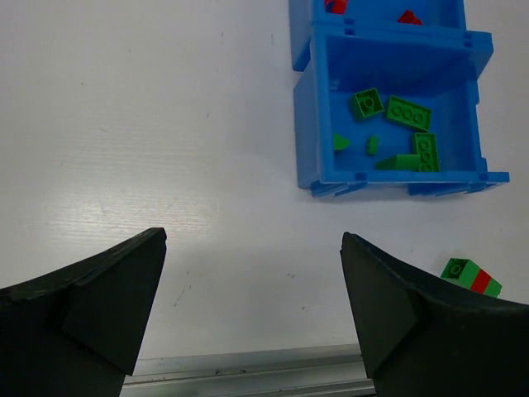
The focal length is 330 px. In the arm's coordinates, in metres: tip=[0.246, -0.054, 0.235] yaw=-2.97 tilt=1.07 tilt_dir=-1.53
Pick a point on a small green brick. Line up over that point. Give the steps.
Small green brick: pixel (423, 142)
Where the gripper would land: (215, 248)
Error right in the picture: about 0.266 m
Error up in the picture: about 0.142 m
Picture right, in the arm's axes = (cos(yaw), sin(yaw)) = (cos(-2.97), sin(-2.97)) = (-0.985, -0.171)
Picture up, in the arm's axes = (-sin(yaw), cos(yaw)) = (0.171, -0.985)
Move = error right * picture right + error up * picture up = 0.266 * (-0.985, -0.171) + 0.142 * (0.171, -0.985) = (-0.238, -0.185) m
Goal = tip + move = (0.246, -0.054) + (-0.238, -0.185) = (0.008, -0.239) m
Length of the move = sqrt((-0.238)^2 + (-0.185)^2) = 0.301 m
Lined up to begin with (within 0.02 m)? 0.301 >= 0.02, so no
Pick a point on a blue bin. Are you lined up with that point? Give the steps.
Blue bin: pixel (355, 59)
Where the gripper would land: (215, 248)
Error right in the picture: about 0.136 m
Error up in the picture: about 0.200 m
Picture right, in the arm's axes = (cos(yaw), sin(yaw)) = (cos(-2.97), sin(-2.97)) = (-0.985, -0.171)
Picture up, in the arm's axes = (-sin(yaw), cos(yaw)) = (0.171, -0.985)
Move = error right * picture right + error up * picture up = 0.136 * (-0.985, -0.171) + 0.200 * (0.171, -0.985) = (-0.100, -0.220) m
Goal = tip + move = (0.246, -0.054) + (-0.100, -0.220) = (0.146, -0.274) m
Length of the move = sqrt((-0.100)^2 + (-0.220)^2) = 0.242 m
Lined up (within 0.02 m)? 0.242 >= 0.02, so no
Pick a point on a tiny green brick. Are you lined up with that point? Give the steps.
Tiny green brick: pixel (401, 161)
Where the gripper would land: (215, 248)
Error right in the picture: about 0.205 m
Error up in the picture: about 0.100 m
Picture right, in the arm's axes = (cos(yaw), sin(yaw)) = (cos(-2.97), sin(-2.97)) = (-0.985, -0.171)
Picture up, in the arm's axes = (-sin(yaw), cos(yaw)) = (0.171, -0.985)
Move = error right * picture right + error up * picture up = 0.205 * (-0.985, -0.171) + 0.100 * (0.171, -0.985) = (-0.185, -0.134) m
Goal = tip + move = (0.246, -0.054) + (-0.185, -0.134) = (0.061, -0.188) m
Length of the move = sqrt((-0.185)^2 + (-0.134)^2) = 0.228 m
Lined up (within 0.02 m)? 0.228 >= 0.02, so no
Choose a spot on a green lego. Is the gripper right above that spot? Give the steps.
Green lego: pixel (402, 112)
Where the gripper would land: (215, 248)
Error right in the picture: about 0.237 m
Error up in the picture: about 0.180 m
Picture right, in the arm's axes = (cos(yaw), sin(yaw)) = (cos(-2.97), sin(-2.97)) = (-0.985, -0.171)
Picture up, in the arm's axes = (-sin(yaw), cos(yaw)) = (0.171, -0.985)
Move = error right * picture right + error up * picture up = 0.237 * (-0.985, -0.171) + 0.180 * (0.171, -0.985) = (-0.203, -0.218) m
Goal = tip + move = (0.246, -0.054) + (-0.203, -0.218) = (0.043, -0.272) m
Length of the move = sqrt((-0.203)^2 + (-0.218)^2) = 0.298 m
Lined up (within 0.02 m)? 0.298 >= 0.02, so no
